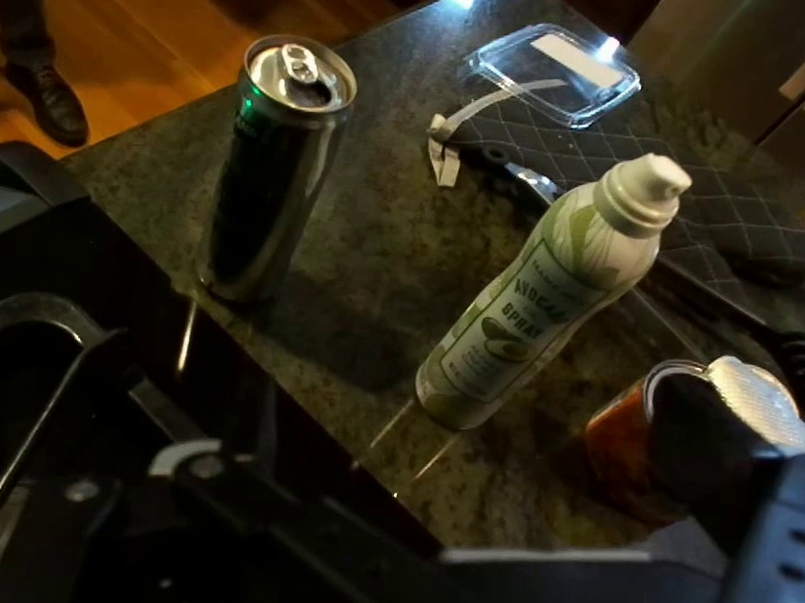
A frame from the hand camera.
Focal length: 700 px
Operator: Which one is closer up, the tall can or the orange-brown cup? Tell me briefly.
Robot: It looks like the tall can is nearer.
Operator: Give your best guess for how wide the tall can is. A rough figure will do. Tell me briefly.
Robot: The tall can: about 5 cm.
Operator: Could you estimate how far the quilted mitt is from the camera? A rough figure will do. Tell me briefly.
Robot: Depth: 62 cm.
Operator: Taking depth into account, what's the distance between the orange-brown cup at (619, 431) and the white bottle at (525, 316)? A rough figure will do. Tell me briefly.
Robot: It's about 14 cm.
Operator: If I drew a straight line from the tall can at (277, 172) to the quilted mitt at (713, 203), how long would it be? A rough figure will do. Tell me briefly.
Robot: 46 cm or so.
